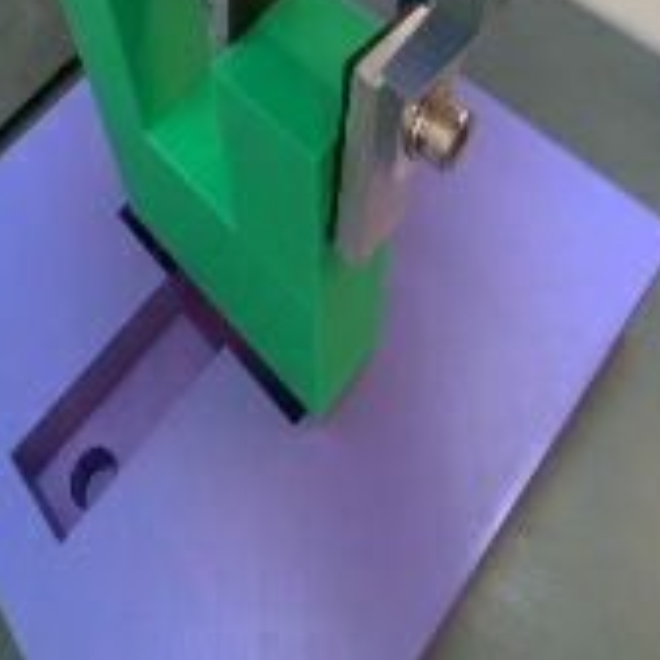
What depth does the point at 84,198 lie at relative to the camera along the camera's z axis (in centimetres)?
24.9

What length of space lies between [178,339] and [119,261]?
33mm

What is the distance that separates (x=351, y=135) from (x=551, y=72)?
0.825 ft

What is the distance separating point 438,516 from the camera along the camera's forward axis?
195 millimetres

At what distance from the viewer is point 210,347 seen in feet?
0.799

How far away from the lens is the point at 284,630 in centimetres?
18.4

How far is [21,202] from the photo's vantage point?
0.250 m

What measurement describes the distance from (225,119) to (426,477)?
10.8 cm

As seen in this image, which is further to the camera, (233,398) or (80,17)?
(233,398)

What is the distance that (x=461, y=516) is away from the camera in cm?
19.4

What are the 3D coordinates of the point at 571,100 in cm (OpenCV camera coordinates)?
(12.3, -8.9, 32.4)

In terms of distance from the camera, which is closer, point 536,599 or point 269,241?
point 269,241

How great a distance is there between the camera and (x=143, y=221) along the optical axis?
23.1 cm

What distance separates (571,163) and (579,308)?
0.049 metres

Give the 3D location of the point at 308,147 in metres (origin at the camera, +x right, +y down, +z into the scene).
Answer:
(-0.004, -0.028, 0.123)

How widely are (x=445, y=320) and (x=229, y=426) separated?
0.080 m

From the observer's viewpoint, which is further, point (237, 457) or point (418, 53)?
point (237, 457)

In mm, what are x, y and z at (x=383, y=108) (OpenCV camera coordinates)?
(10, -31, 113)

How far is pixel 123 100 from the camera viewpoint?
18.1 cm

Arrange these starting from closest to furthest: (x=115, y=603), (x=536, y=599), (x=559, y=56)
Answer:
1. (x=115, y=603)
2. (x=536, y=599)
3. (x=559, y=56)

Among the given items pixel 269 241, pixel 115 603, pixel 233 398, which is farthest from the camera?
pixel 233 398

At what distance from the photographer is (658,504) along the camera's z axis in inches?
9.72

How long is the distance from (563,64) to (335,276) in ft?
0.764
